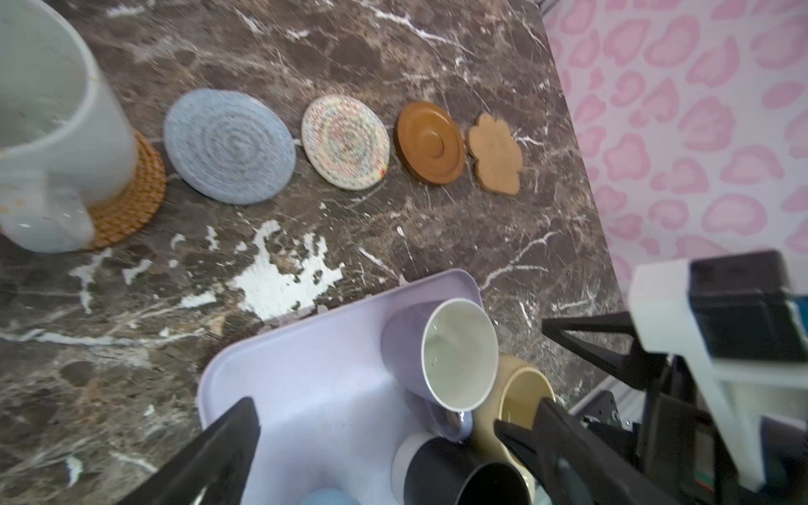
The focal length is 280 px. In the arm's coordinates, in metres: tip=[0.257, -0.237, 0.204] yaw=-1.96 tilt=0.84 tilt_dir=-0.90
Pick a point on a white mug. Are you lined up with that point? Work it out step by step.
White mug: at (68, 148)
Going straight down, the gripper lands at: (290, 360)
Error right in the picture ≈ -0.132 m
Error up in the picture ≈ 0.112 m
Picture right, in the arm's axes = (cos(yaw), sin(yaw)) = (cos(-1.96), sin(-1.96)) = (-0.379, -0.925)
Picture up, in the arm's axes = (-sin(yaw), cos(yaw)) = (0.925, -0.379)
Move = error right × picture right + error up × picture up = -0.132 × (-0.379, -0.925) + 0.112 × (0.925, -0.379) = (0.154, 0.080) m
Goal = tip + move = (0.257, -0.237) + (0.154, 0.080) = (0.411, -0.157) m
Length of the move = √(0.154² + 0.080²) = 0.174 m
Lined up (within 0.02 m)? 0.174 ≥ 0.02, so no
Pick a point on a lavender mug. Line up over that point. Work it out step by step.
Lavender mug: at (439, 337)
Going straight down, the gripper lands at: (290, 360)
Error right in the picture ≈ 0.163 m
Error up in the picture ≈ 0.015 m
Picture right, in the arm's axes = (cos(yaw), sin(yaw)) = (cos(-1.96), sin(-1.96)) = (-0.379, -0.925)
Picture up, in the arm's axes = (-sin(yaw), cos(yaw)) = (0.925, -0.379)
Move = error right × picture right + error up × picture up = 0.163 × (-0.379, -0.925) + 0.015 × (0.925, -0.379) = (-0.048, -0.156) m
Goal = tip + move = (0.257, -0.237) + (-0.048, -0.156) = (0.209, -0.393) m
Length of the move = √((-0.048)² + (-0.156)²) = 0.163 m
Lined up before moving (within 0.02 m)? 0.163 ≥ 0.02, so no
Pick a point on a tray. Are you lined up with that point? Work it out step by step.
Tray: at (338, 414)
Going straight down, the gripper lands at: (290, 360)
Error right in the picture ≈ 0.048 m
Error up in the picture ≈ -0.049 m
Picture right, in the arm's axes = (cos(yaw), sin(yaw)) = (cos(-1.96), sin(-1.96)) = (-0.379, -0.925)
Picture up, in the arm's axes = (-sin(yaw), cos(yaw)) = (0.925, -0.379)
Move = error right × picture right + error up × picture up = 0.048 × (-0.379, -0.925) + (-0.049) × (0.925, -0.379) = (-0.064, -0.026) m
Goal = tip + move = (0.257, -0.237) + (-0.064, -0.026) = (0.193, -0.263) m
Length of the move = √((-0.064)² + (-0.026)²) = 0.069 m
Lined up (within 0.02 m)? 0.069 ≥ 0.02, so no
